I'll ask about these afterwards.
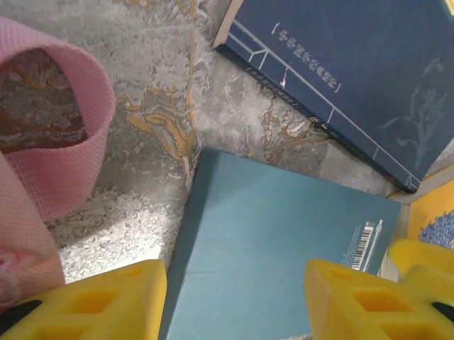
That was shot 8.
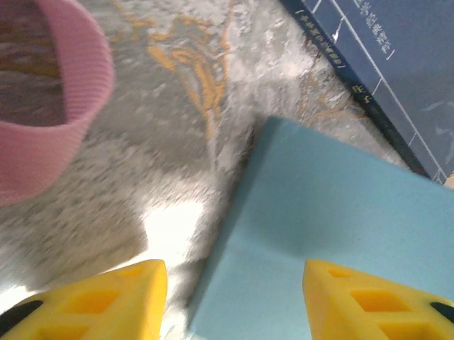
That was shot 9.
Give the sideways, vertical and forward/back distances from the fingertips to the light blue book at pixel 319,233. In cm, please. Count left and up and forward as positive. -3.2, 0.6, 1.5
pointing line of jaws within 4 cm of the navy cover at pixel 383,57 no
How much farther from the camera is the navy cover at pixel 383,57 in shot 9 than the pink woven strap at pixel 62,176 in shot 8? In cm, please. 3.3
